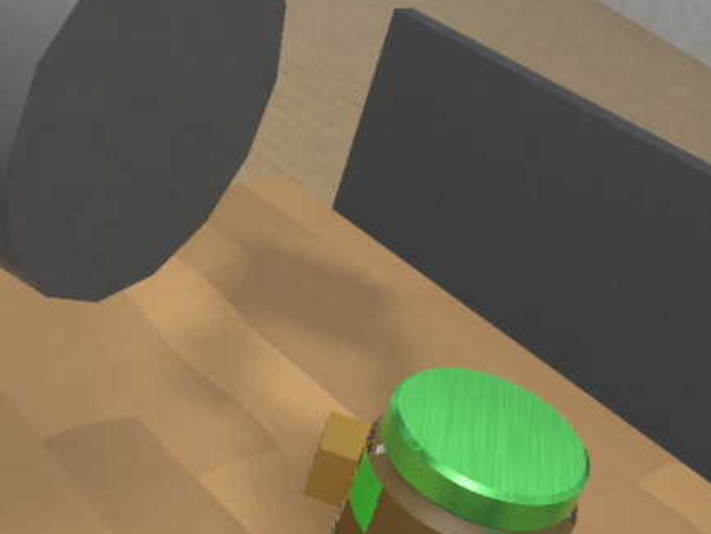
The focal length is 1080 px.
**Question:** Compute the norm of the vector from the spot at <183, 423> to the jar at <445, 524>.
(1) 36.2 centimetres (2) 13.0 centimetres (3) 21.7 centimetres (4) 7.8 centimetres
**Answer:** 3

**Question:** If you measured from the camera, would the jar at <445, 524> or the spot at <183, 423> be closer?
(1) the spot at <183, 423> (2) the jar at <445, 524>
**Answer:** 2

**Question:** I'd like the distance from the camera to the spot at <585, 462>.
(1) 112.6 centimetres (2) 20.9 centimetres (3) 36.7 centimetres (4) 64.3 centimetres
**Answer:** 3

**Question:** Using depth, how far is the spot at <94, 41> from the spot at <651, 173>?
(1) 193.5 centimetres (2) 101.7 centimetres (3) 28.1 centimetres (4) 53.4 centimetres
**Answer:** 4

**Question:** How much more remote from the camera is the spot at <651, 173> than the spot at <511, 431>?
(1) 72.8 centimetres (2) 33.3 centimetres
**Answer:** 2

